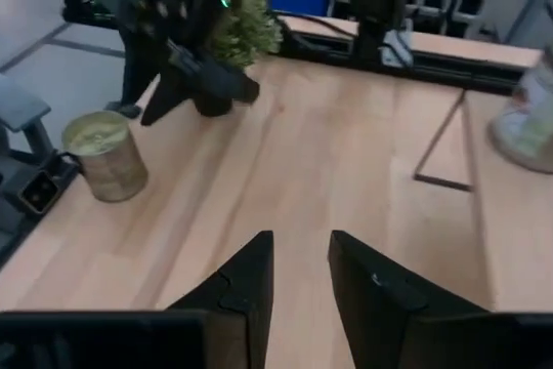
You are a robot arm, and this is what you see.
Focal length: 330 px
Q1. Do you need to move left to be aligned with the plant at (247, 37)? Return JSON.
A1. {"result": true}

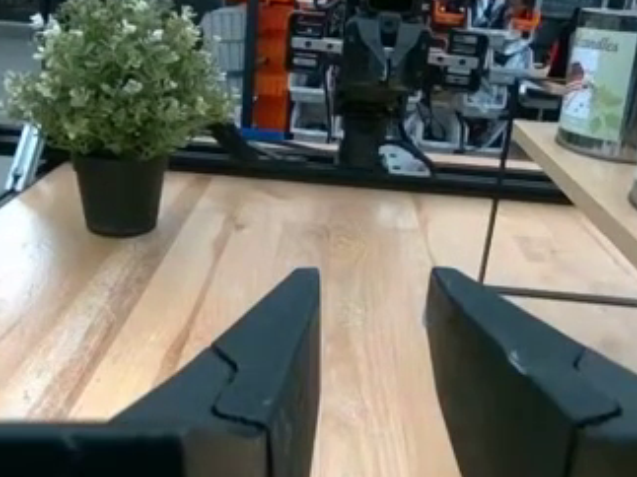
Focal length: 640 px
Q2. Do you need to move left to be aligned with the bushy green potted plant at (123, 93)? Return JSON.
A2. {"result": true}

